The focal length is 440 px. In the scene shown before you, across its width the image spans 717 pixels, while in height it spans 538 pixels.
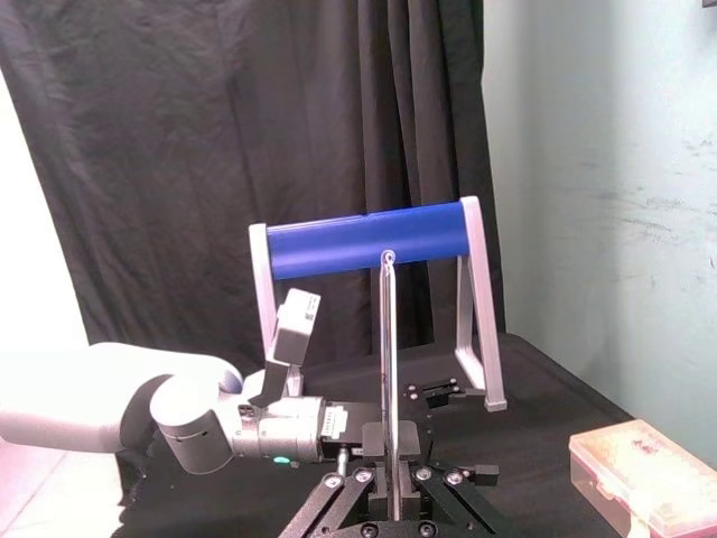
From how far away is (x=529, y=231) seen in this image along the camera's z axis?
1223mm

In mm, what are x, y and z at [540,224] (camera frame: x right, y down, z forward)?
(468, -135, 1160)

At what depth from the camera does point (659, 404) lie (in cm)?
85.3

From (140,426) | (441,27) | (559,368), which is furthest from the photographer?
(441,27)

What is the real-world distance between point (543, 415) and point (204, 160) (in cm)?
109.0

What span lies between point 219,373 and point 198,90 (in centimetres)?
103.0

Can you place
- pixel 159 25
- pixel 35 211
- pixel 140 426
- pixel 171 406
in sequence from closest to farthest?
pixel 171 406, pixel 140 426, pixel 159 25, pixel 35 211

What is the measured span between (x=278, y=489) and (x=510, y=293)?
3.554 feet

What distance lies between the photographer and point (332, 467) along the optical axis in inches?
20.57

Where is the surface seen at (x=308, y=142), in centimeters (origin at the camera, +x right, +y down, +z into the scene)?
(-14.6, -35.9, 118.8)

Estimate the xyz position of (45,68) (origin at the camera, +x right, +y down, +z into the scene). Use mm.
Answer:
(-920, -601, 1267)

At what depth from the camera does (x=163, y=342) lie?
4.672 feet

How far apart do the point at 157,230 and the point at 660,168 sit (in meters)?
1.274

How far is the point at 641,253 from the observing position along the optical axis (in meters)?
0.834

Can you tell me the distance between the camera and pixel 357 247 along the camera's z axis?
0.569 m

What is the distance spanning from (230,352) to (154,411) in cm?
107.0

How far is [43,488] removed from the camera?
129.2 centimetres

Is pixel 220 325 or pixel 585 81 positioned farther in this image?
pixel 220 325

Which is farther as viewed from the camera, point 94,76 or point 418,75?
point 94,76

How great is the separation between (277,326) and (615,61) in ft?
2.804

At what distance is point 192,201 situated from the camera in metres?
1.287

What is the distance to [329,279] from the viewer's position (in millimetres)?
1194

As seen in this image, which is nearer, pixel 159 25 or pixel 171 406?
pixel 171 406
